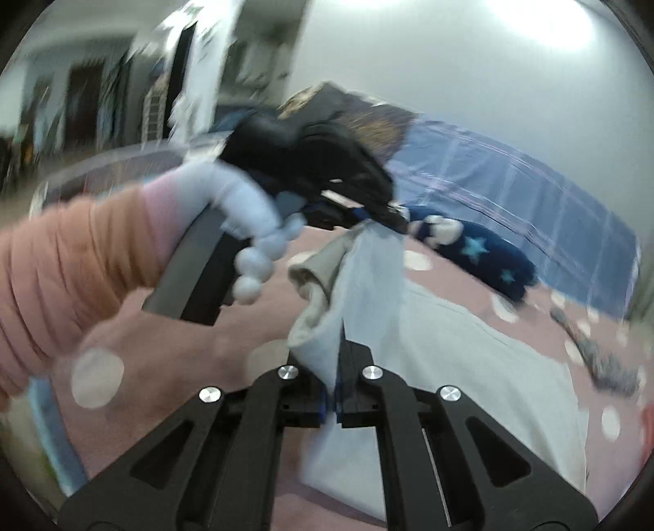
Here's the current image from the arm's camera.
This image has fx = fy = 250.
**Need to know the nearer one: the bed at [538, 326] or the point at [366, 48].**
bed at [538, 326]

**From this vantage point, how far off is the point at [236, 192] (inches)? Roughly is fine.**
5

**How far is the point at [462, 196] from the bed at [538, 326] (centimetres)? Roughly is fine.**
75

